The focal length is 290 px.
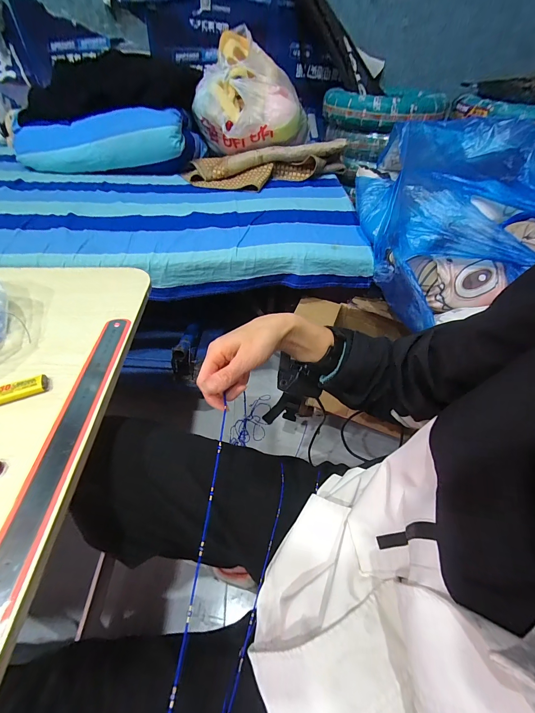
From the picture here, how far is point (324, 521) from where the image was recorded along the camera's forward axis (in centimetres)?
35.4

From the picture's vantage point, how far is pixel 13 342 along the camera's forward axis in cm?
38.1

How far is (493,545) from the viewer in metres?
0.17

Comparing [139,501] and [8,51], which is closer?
[139,501]

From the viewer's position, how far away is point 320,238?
0.66 metres

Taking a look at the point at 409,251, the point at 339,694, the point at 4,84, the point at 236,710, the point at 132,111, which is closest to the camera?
the point at 339,694

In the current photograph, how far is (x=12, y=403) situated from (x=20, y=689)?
0.35 metres

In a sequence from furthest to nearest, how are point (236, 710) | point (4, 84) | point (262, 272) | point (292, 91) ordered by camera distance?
point (4, 84) → point (292, 91) → point (262, 272) → point (236, 710)

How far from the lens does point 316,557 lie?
346 mm

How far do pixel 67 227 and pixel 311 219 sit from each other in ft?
1.86

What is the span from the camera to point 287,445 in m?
0.83

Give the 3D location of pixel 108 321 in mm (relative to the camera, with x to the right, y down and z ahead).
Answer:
(-227, -50, 418)

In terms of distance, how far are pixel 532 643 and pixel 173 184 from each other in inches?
42.19

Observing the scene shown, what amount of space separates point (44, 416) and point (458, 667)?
38.8cm

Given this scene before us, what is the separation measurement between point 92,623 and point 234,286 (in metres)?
0.71

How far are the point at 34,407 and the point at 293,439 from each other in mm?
650

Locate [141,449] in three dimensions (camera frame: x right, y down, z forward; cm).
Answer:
(-15.8, 11.6, 36.9)

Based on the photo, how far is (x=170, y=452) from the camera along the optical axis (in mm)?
381

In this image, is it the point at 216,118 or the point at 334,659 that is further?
the point at 216,118

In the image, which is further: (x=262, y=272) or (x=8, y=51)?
(x=8, y=51)

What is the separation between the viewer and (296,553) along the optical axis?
36.5cm

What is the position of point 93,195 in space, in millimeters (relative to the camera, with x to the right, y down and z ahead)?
(-477, -443, 805)

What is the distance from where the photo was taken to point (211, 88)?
2.900ft
